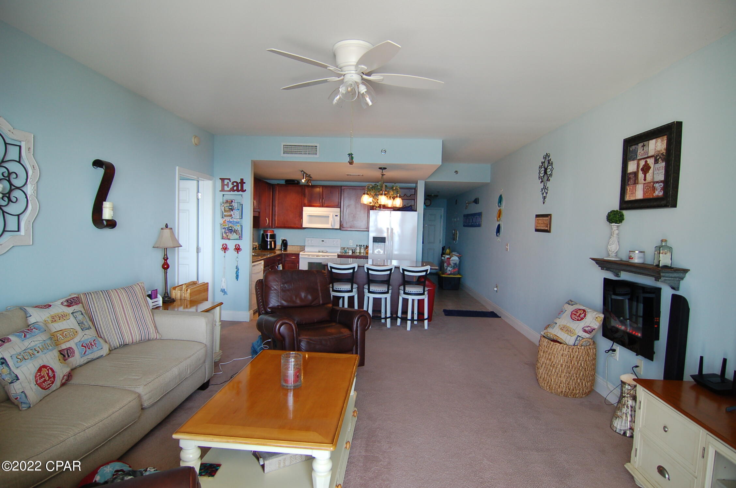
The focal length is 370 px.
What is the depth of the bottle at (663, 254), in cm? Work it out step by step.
Opposite edges: (663, 238), (662, 266)
True size ≈ 20.3 cm
Size in pixels = √((663 - 662)² + (266 - 238)²) = 28 px
Depth = focal length · true size / size in pixels = 370 · 20.3 / 28 = 268.2 cm
